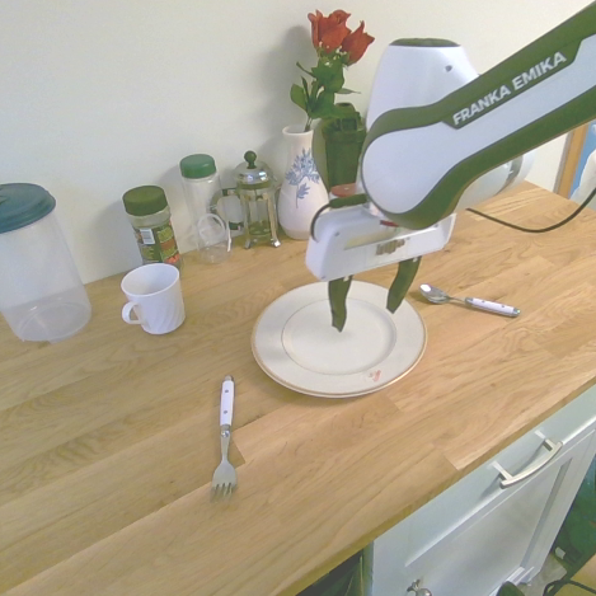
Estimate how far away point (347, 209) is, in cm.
54.8
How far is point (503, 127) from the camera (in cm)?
34.0
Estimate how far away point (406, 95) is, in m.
0.473
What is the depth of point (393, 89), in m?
0.477
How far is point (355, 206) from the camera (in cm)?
54.9
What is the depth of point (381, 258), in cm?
60.4
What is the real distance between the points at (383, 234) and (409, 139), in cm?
20.8
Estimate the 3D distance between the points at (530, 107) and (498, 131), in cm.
2.5
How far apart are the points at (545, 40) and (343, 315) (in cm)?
40.1
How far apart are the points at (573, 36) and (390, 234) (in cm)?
31.7
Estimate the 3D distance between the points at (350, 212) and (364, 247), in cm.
4.6
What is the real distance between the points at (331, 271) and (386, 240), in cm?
7.8
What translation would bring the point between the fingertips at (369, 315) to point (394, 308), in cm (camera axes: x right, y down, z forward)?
3.6, -1.0, 1.4
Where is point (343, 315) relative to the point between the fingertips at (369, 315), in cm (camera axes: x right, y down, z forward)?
-3.5, -0.2, -4.7
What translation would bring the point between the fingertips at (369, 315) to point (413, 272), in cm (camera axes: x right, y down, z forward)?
5.8, -5.9, -2.1
